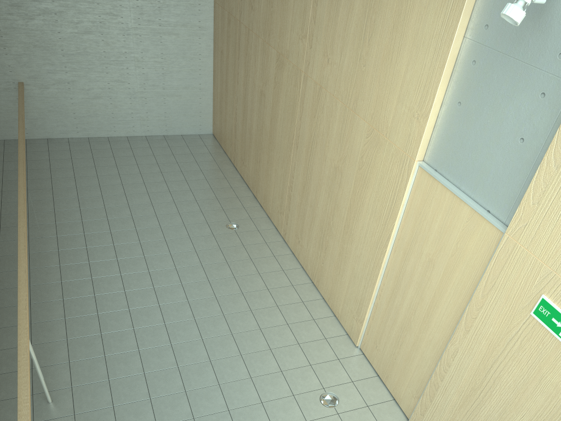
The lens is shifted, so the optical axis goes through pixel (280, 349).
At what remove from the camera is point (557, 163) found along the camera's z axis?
2538 millimetres

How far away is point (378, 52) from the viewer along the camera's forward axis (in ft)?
12.4

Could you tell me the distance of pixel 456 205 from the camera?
3338 mm

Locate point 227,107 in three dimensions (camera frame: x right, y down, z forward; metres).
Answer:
(-0.87, -3.98, 7.66)

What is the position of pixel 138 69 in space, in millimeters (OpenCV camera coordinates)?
(-2327, -4590, 7620)

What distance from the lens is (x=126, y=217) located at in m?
6.38

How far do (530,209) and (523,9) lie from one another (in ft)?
3.65

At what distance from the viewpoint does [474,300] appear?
330 centimetres

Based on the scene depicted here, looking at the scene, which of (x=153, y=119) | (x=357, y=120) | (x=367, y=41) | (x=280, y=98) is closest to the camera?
(x=367, y=41)

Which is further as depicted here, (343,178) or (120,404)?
(343,178)

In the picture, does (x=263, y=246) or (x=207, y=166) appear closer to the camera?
(x=263, y=246)

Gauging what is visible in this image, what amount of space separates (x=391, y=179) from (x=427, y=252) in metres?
0.73

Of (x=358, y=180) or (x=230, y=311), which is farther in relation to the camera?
(x=230, y=311)

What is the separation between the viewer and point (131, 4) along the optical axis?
7007 mm

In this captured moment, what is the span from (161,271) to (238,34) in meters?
3.78

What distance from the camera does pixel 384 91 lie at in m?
3.81

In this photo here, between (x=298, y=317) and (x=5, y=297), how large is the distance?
3175mm

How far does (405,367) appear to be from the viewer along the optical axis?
14.1 ft

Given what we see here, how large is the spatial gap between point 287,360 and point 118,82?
19.7ft

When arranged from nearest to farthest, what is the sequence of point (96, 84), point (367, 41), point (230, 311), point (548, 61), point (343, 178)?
1. point (548, 61)
2. point (367, 41)
3. point (343, 178)
4. point (230, 311)
5. point (96, 84)

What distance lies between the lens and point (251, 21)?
241 inches

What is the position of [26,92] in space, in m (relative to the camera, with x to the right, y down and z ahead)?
(-3.98, -4.03, 7.30)

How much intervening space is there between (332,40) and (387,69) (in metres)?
1.01
